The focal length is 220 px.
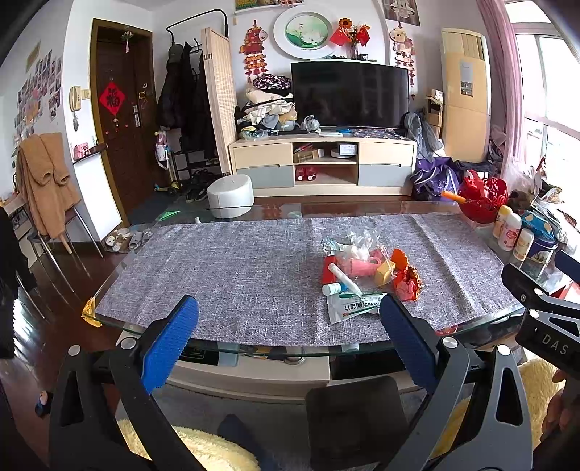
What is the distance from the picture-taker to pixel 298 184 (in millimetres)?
1769

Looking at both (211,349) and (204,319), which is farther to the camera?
(204,319)

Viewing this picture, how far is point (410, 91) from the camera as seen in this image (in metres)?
1.649

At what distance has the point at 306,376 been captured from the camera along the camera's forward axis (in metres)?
0.404

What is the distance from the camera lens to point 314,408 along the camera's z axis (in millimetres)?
337

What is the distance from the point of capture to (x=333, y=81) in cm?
160.9

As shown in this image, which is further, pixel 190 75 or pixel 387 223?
pixel 190 75

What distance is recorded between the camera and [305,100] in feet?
5.600

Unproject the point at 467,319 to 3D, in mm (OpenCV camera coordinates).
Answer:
(319, 156, 289)

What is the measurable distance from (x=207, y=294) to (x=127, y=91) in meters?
2.552

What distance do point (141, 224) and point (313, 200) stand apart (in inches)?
58.08

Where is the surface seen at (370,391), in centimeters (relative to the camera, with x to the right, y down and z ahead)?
(16.2, 32.3, 35.1)

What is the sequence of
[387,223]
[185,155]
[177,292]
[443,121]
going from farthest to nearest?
[185,155]
[443,121]
[387,223]
[177,292]

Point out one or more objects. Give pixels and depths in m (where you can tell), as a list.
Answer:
- TV cabinet (323,162): 1.671 m
- white stool (229,196): 1.359 m
- white-green sachet (353,305): 0.350 m
- glass table (253,347)
- grey table mat (232,275): 0.460 m

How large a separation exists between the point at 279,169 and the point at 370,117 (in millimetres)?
982

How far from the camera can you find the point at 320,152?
1.740m

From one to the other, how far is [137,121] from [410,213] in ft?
8.837

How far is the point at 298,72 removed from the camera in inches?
62.23
